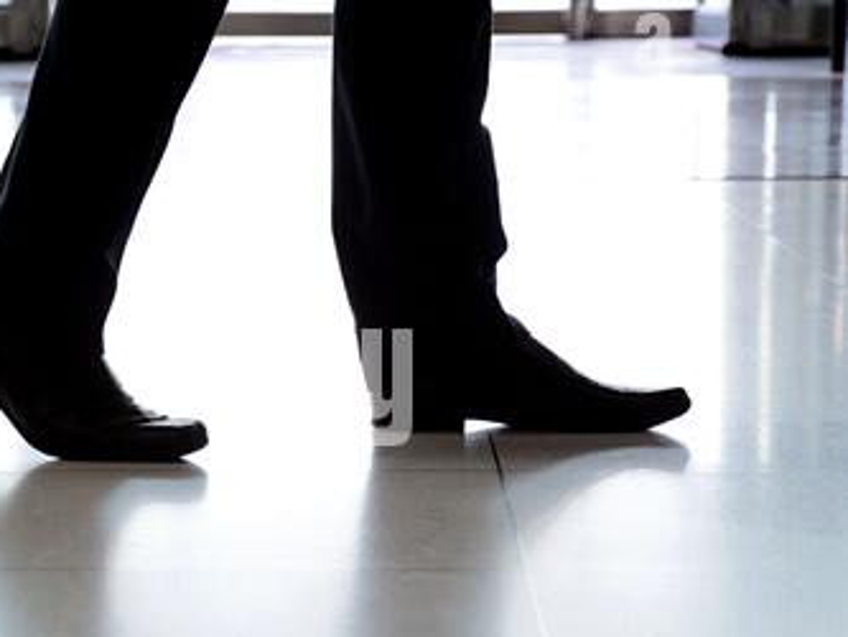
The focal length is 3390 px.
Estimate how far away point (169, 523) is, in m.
2.904
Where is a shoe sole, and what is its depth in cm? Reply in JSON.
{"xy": [90, 452], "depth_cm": 312.1}
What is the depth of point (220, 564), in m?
2.780
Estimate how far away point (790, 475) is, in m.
3.075
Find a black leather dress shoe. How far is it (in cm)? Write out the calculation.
Location: (530, 391)
Edges: (416, 380), (688, 408)
Apparent size = sqrt((688 - 416)^2 + (408 - 380)^2) = 273 px
True size: about 26.2 cm
Depth = focal length * true size / apparent size = 3390 * 26.2 / 273 = 325.3 cm
